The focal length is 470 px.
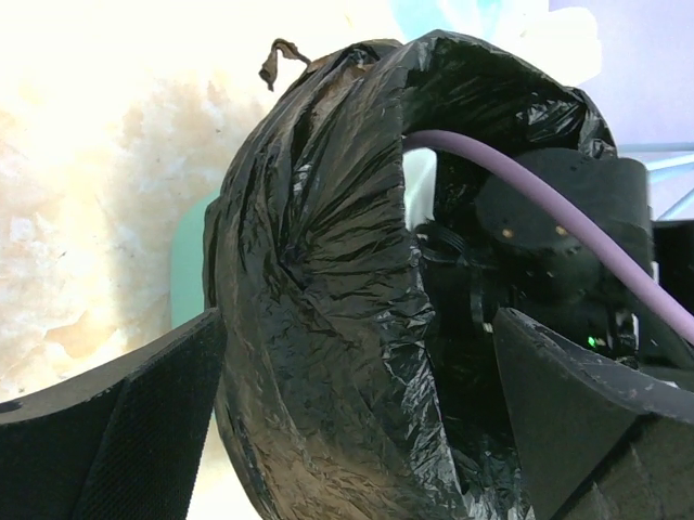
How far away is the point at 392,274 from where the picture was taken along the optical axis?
162mm

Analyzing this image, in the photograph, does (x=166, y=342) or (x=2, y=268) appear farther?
(x=2, y=268)

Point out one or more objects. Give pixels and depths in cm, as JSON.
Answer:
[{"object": "trash bin", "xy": [185, 255], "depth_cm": 37.9}]

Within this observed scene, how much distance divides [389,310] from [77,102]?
12.13 inches

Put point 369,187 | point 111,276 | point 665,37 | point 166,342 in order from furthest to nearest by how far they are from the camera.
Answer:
point 665,37 > point 111,276 > point 369,187 > point 166,342

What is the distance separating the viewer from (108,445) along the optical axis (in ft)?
0.266

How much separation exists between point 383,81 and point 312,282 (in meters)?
0.081

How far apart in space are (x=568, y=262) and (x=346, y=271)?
9.6 cm

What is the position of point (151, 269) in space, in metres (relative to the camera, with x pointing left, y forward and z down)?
(0.149, 0.360, 0.007)

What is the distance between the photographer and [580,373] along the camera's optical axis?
0.302 ft

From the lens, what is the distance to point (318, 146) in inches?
7.56

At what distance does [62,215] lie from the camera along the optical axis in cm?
32.6

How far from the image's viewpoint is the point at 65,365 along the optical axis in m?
0.314

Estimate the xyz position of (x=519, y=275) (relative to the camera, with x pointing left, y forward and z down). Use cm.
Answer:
(-8.0, 21.4, 0.7)

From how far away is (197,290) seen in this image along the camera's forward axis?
1.247ft

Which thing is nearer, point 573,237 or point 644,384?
point 644,384

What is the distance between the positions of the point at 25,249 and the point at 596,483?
34.5cm

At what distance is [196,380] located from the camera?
12.2cm
